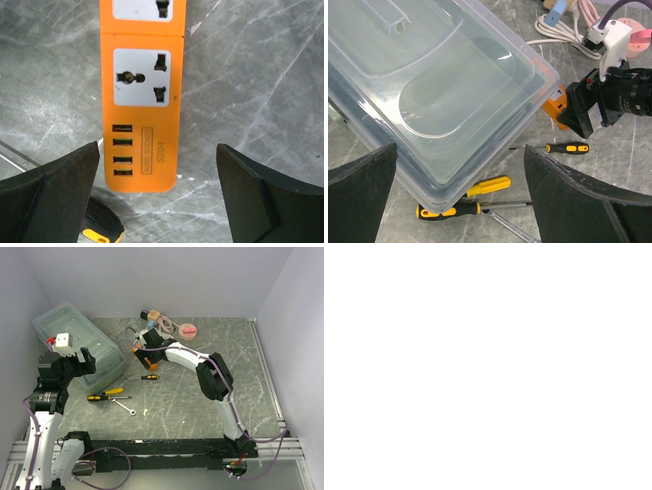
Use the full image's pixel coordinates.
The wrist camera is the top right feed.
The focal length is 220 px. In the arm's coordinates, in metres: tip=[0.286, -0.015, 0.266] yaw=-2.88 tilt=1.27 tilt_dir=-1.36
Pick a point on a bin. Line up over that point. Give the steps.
Bin: at (421, 75)
Where the gripper would land: (453, 161)
Error right in the picture: about -0.033 m
Error up in the picture: about 0.080 m
Picture right, in the arm's axes = (cos(yaw), sin(yaw)) = (cos(-2.88), sin(-2.88)) = (-0.966, -0.259)
Picture up, in the arm's axes = (-sin(yaw), cos(yaw)) = (0.259, -0.966)
Move = error right * picture right + error up * picture up = -0.033 * (-0.966, -0.259) + 0.080 * (0.259, -0.966) = (0.053, -0.069) m
Target = tip + move = (0.286, -0.015) + (0.053, -0.069) = (0.339, -0.084) m
Distance to move = sqrt(0.053^2 + (-0.069)^2) = 0.087 m
Already lined up (within 0.02 m)? 0.087 >= 0.02, so no
